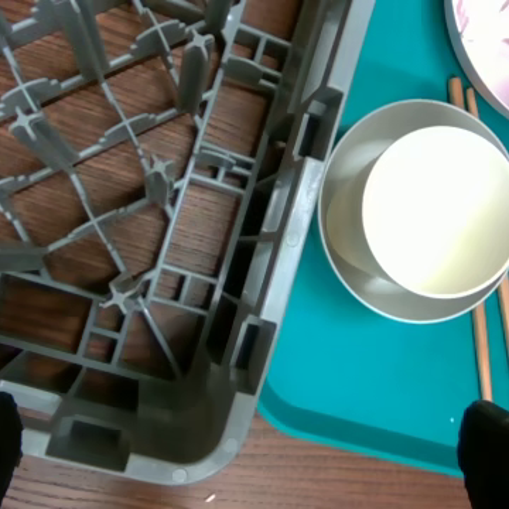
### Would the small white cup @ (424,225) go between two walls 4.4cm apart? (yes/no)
No.

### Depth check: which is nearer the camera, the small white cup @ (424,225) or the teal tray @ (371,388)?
small white cup

